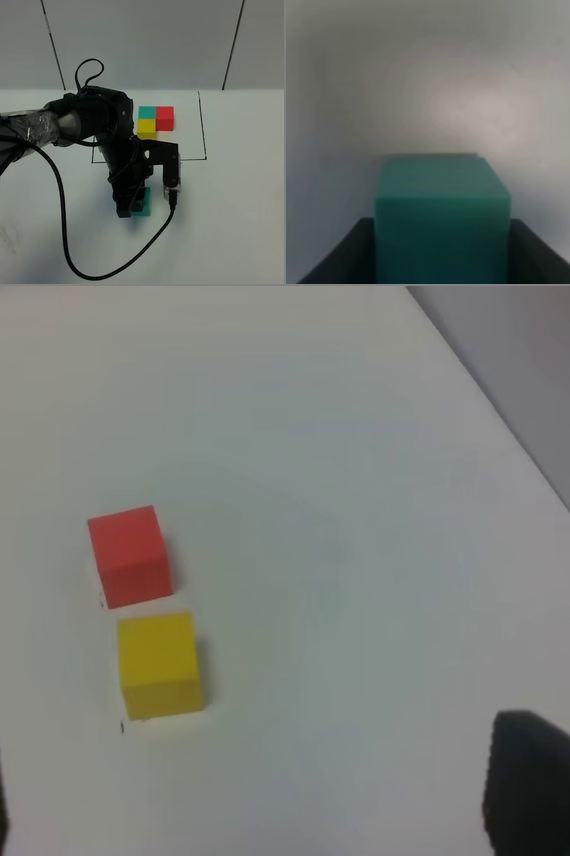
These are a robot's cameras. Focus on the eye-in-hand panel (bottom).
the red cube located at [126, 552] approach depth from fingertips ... 26.6 centimeters
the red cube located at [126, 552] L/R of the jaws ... left
